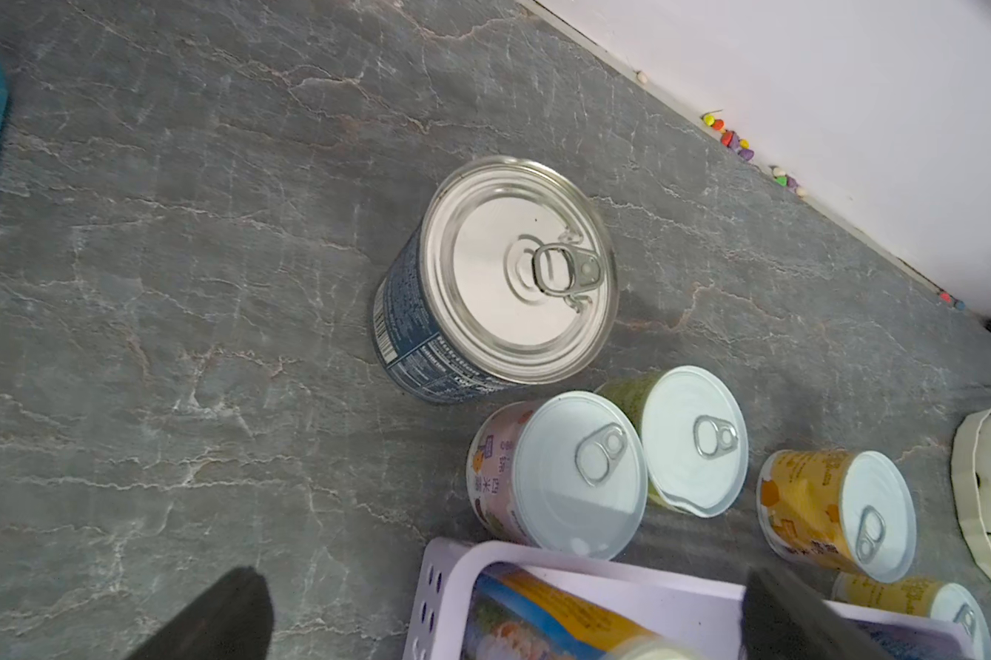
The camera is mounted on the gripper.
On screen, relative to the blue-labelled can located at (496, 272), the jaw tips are lower.
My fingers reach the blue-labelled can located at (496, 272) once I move 0.0 in to the left, 0.6 in up and 4.5 in forward.
